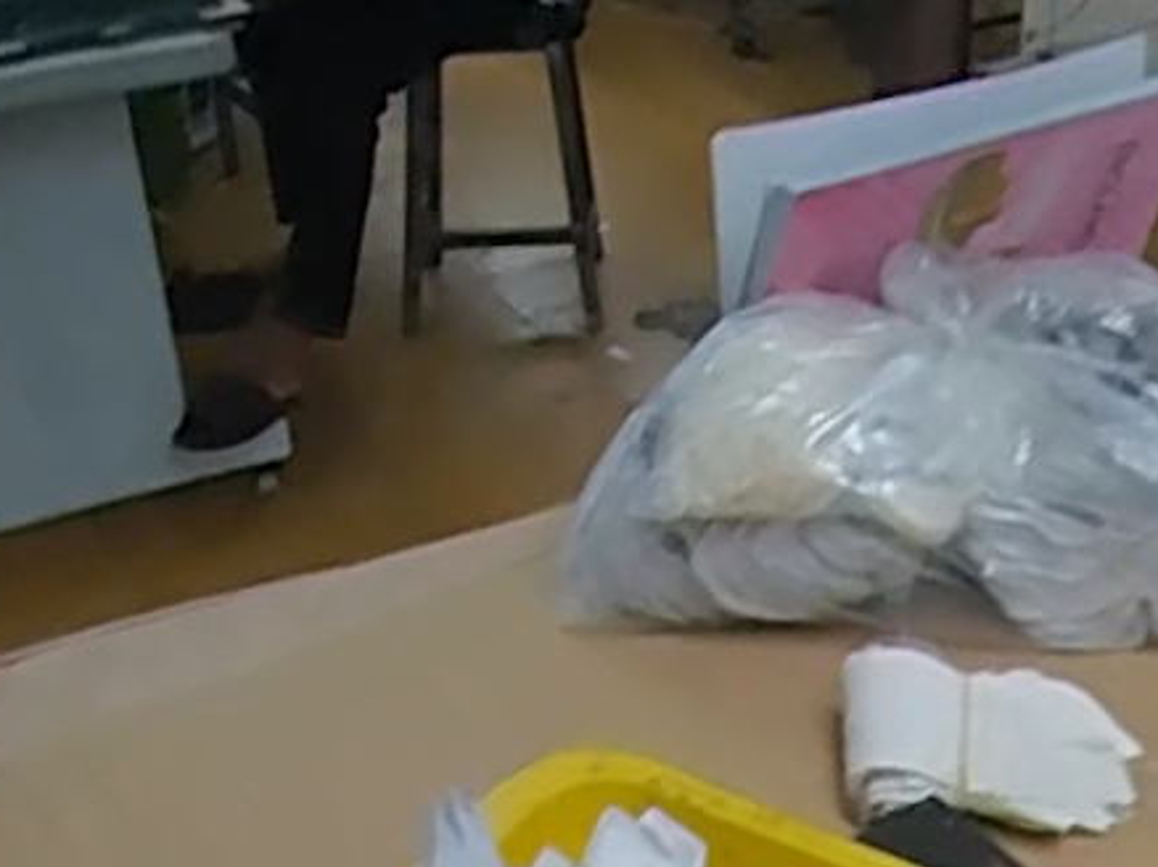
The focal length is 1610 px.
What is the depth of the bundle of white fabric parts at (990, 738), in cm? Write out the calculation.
Opposite edges: (842, 733), (1142, 748)
Real size ≈ 10.8 cm
Size in pixels = √((1142 − 842)² + (748 − 733)²) = 300 px
Distance = focal length × real size / size in pixels = 1610 × 10.8 / 300 = 58.0 cm
